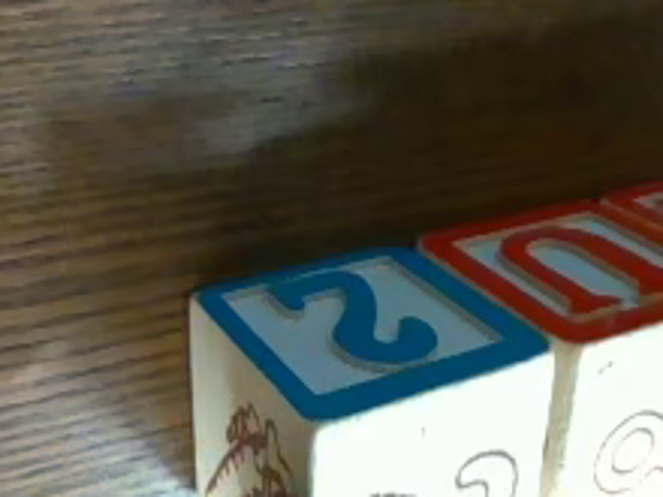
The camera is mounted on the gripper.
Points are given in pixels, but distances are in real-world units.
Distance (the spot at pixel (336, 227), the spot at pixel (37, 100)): 4.0 cm
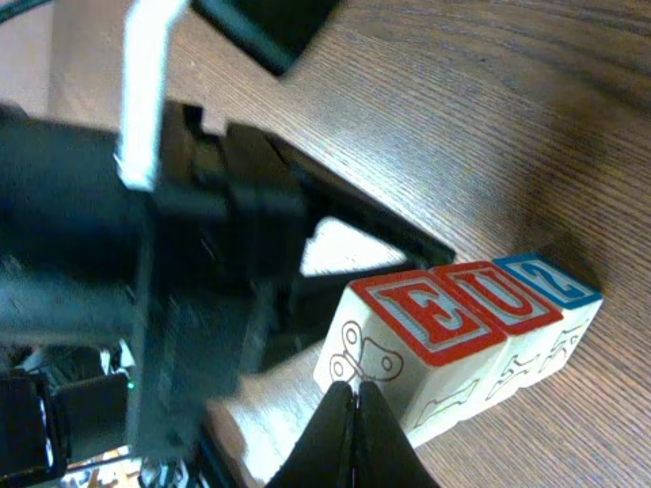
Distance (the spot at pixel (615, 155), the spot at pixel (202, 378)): 14.1 cm
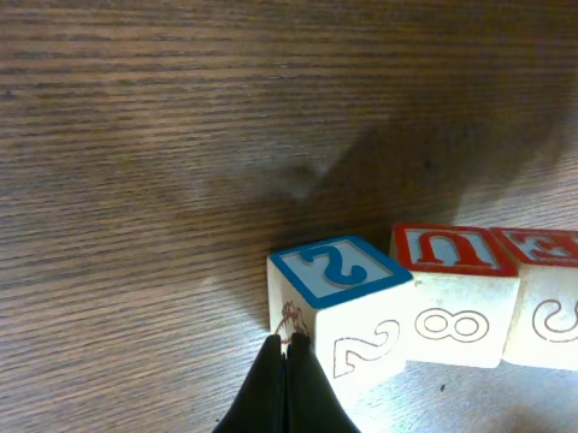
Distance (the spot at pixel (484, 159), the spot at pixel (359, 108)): 5.7 cm
